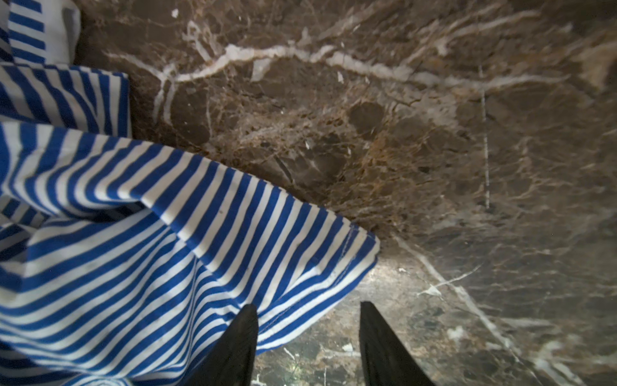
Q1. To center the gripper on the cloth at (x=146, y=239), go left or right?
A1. Left

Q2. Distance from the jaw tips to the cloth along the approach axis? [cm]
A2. Approximately 2.0 centimetres

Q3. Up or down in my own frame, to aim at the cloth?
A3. Up

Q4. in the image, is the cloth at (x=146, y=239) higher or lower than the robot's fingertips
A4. Higher

